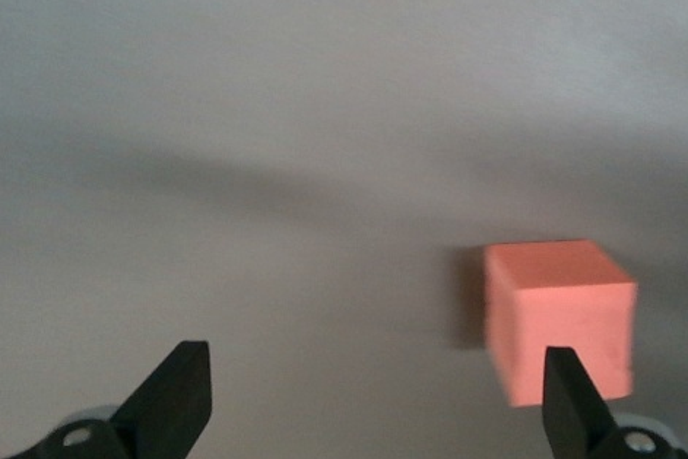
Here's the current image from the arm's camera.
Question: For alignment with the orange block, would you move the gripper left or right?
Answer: Relative to the end effector, the orange block falls on the right.

